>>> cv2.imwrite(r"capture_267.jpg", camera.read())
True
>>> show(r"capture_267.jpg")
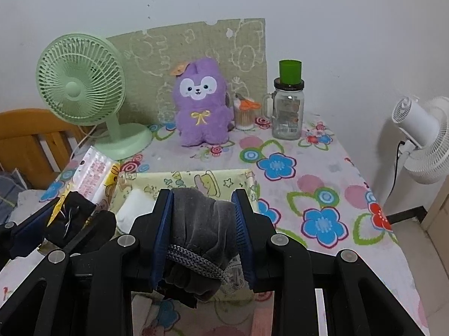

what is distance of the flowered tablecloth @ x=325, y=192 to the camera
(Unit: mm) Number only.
374

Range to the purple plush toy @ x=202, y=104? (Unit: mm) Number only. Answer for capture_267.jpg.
540

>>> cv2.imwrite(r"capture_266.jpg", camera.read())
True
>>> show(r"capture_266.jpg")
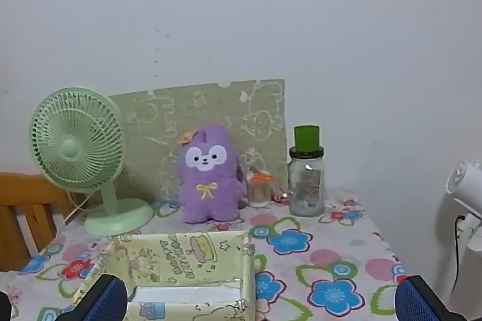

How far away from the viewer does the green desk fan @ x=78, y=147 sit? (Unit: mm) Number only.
532

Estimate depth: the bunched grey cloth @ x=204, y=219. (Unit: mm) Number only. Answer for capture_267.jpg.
108

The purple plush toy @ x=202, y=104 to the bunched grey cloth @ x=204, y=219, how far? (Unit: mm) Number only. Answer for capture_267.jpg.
448

